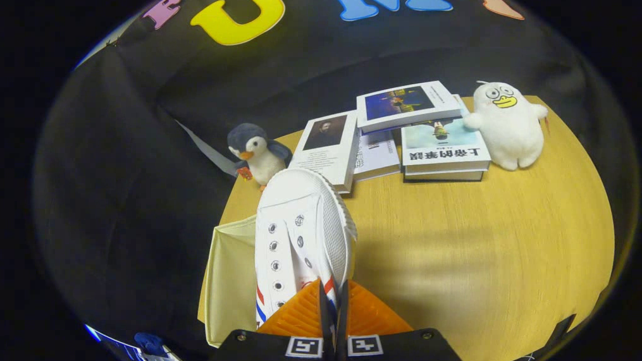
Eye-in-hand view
* **the wooden table near x=480, y=250–the grey penguin plush near x=257, y=152 distance:** 55cm
* **foreground pick, the cream storage box near x=230, y=282 vs the wooden table near x=480, y=250:** the wooden table
* **the spot at x=376, y=318 camera depth:** 8cm
